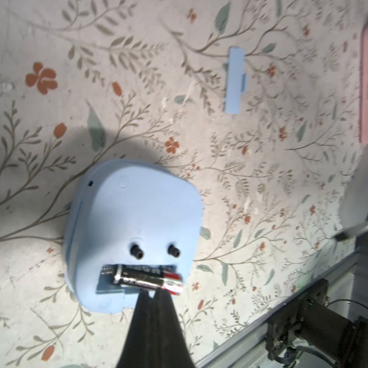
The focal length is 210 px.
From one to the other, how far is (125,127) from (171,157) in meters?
0.048

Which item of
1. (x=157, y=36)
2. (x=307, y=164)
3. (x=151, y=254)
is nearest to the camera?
(x=151, y=254)

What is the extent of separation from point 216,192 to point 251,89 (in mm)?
110

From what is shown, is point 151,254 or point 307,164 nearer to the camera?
point 151,254

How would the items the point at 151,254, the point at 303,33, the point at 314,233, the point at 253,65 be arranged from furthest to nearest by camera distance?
1. the point at 314,233
2. the point at 303,33
3. the point at 253,65
4. the point at 151,254

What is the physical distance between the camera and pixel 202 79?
0.189 metres

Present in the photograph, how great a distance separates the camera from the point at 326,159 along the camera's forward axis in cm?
38.2

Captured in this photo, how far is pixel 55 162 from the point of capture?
0.391 feet

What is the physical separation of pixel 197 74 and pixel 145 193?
0.392 ft

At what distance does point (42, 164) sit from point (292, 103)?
0.976ft

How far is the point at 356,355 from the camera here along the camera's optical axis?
0.321 metres

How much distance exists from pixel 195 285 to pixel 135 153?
0.478 feet

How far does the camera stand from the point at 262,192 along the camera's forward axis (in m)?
0.275

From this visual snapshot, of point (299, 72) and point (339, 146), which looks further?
point (339, 146)

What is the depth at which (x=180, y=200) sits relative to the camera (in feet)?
0.456

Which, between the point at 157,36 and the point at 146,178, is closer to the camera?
the point at 146,178

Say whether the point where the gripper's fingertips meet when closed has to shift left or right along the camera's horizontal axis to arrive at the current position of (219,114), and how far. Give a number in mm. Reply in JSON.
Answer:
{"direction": "right", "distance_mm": 48}

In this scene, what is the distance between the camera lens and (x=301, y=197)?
13.62 inches

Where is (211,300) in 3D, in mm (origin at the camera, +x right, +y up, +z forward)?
(29, -123, 241)

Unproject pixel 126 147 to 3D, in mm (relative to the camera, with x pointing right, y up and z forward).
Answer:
(-43, 26, 150)

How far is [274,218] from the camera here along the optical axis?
0.304 m

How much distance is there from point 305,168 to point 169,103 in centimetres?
26.0

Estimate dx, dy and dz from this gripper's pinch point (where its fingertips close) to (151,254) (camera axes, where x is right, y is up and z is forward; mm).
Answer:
(-6, 8, 36)

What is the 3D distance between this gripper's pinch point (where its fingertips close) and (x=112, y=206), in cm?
4.8

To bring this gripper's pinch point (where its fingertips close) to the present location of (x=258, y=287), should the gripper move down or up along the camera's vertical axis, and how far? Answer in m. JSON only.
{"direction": "down", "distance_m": 0.082}

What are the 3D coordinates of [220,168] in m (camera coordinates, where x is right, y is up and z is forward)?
(0.035, 0.015, 0.220)

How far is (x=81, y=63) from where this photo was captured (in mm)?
122
